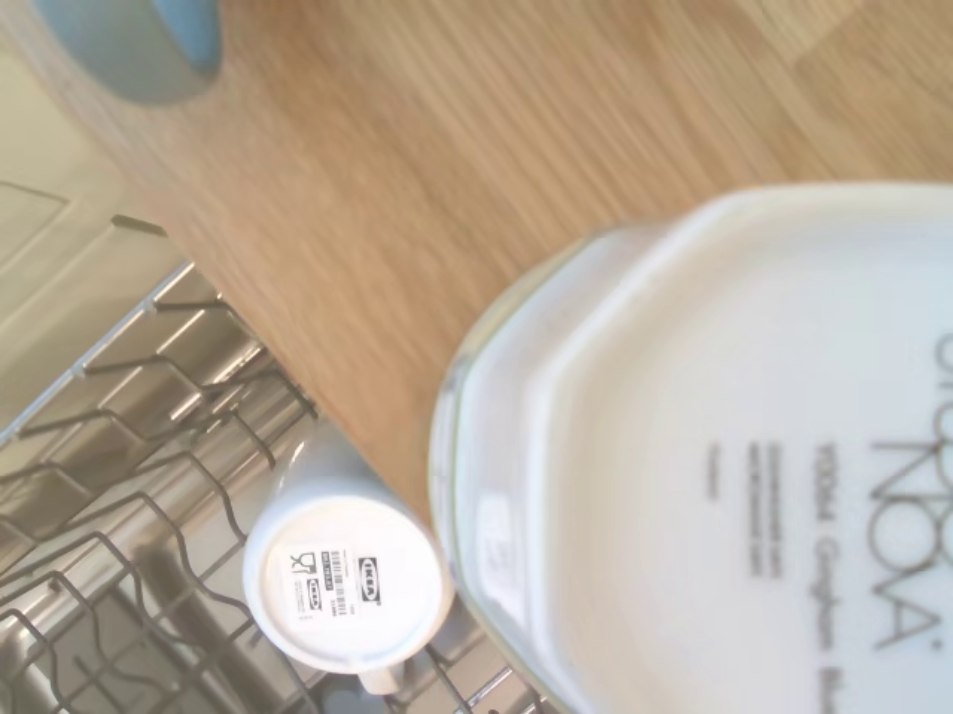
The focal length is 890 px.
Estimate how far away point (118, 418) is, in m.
0.391
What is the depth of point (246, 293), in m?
0.168
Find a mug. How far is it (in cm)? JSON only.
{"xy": [346, 579], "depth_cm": 37.4}
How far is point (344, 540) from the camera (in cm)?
37.0
